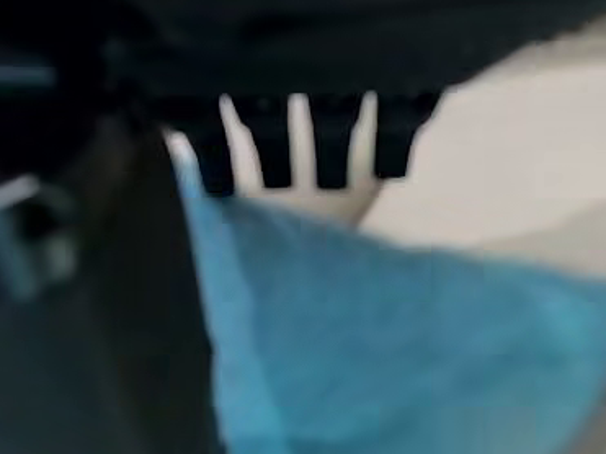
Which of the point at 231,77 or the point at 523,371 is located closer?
the point at 231,77

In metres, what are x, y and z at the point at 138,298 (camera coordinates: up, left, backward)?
(-0.010, 0.023, -0.072)

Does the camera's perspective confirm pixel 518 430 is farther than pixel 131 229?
Yes

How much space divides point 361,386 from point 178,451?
0.072 metres

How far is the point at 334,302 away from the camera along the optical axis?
152 millimetres

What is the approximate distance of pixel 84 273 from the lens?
0.063 metres

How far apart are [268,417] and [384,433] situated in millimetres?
33

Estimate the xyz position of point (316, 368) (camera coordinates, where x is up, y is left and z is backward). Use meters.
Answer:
(-0.041, -0.004, -0.146)

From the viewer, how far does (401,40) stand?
0.058 m

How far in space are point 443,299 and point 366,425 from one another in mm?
44

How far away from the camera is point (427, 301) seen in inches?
6.14

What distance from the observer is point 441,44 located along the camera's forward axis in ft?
0.194

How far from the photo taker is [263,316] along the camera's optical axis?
0.483 ft

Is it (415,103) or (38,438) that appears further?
(415,103)

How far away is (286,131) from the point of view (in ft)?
0.362

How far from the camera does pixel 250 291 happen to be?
0.148m

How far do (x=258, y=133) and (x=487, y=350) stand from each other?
10.0 cm
